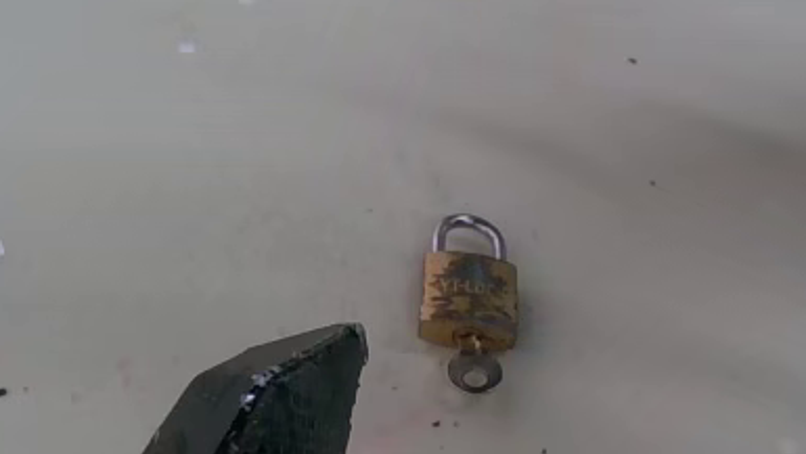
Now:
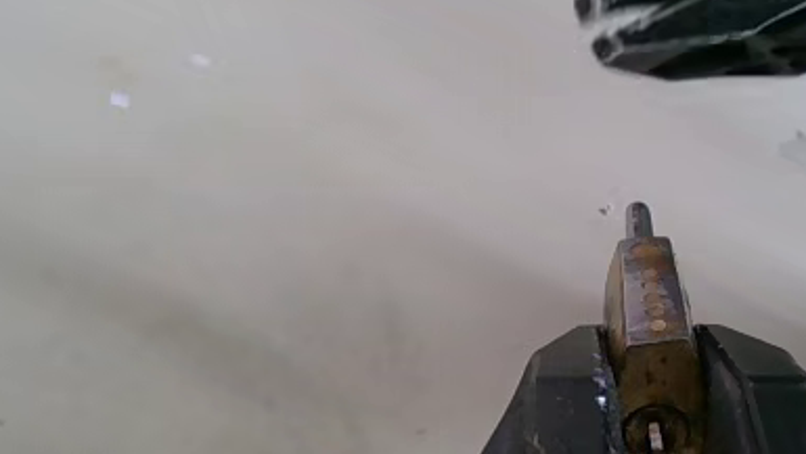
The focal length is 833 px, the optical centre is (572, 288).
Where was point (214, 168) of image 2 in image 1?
[271, 87]
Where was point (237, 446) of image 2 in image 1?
[322, 299]
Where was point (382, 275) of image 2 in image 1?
[426, 150]
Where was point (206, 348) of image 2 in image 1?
[286, 230]
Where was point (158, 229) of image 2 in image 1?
[233, 144]
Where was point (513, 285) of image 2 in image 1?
[548, 140]
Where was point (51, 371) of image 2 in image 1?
[171, 263]
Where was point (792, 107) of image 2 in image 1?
out of view
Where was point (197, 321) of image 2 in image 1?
[276, 210]
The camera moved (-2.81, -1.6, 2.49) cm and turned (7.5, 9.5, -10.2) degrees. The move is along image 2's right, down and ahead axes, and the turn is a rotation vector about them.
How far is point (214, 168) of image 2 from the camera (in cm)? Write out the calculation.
In image 1: (271, 87)
Lens distortion: small
With the camera's turn undone = (271, 87) rotated by (-7.5, -9.5, 10.2) degrees = (149, 124)
Shift in x = 149 - 214 = -65 px
Pixels from centre = 149 - 572 = -423 px
Depth = (focal length * move right - pixels from centre * move ahead) / shift = (833 * (-2.81) - (-423) * 2.49) / (-65) = (-2340.73 - (-1053.27)) / (-65) = -1287.46 / (-65) = 19.8 cm
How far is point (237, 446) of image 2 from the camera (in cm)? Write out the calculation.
In image 1: (322, 299)
Lens distortion: small
With the camera's turn undone = (322, 299) rotated by (-7.5, -9.5, 10.2) degrees = (152, 352)
Shift in y = 352 - 446 = -94 px
Pixels from centre = 352 - 288 = 64 px
Depth = (focal length * move down - pixels from centre * move ahead) / shift = (833 * (-1.6) - 64 * 2.49) / (-94) = (-1332.8 - 159.36) / (-94) = -1492.16 / (-94) = 15.9 cm
